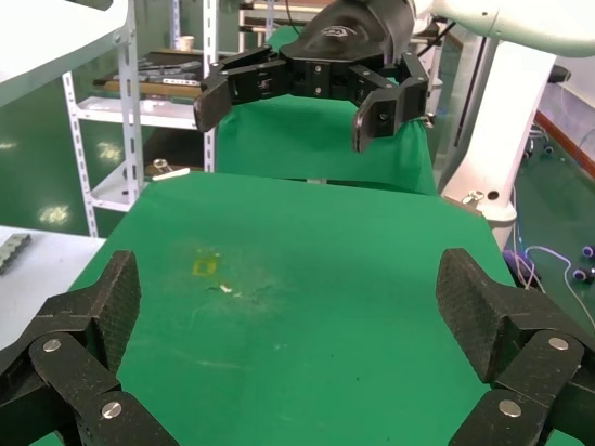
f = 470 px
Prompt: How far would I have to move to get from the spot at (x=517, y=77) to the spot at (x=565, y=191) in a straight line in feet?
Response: Approximately 5.6ft.

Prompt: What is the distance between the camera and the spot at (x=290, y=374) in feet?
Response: Approximately 1.7ft.

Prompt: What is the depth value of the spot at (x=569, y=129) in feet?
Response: Approximately 12.5ft.

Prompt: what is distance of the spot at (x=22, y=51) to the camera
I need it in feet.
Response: Approximately 1.7ft.

